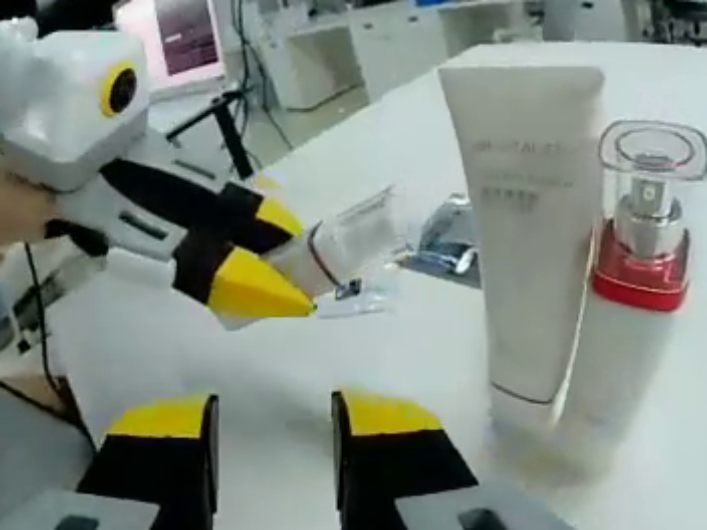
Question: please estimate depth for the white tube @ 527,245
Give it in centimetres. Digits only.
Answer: 15.4

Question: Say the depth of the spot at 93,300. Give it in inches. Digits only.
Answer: 17.9

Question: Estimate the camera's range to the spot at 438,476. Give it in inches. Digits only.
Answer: 3.0

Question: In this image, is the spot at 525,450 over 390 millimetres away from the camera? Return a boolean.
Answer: false

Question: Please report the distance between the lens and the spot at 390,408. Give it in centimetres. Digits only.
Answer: 10.0

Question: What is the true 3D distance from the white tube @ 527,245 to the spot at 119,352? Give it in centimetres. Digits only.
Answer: 36.7

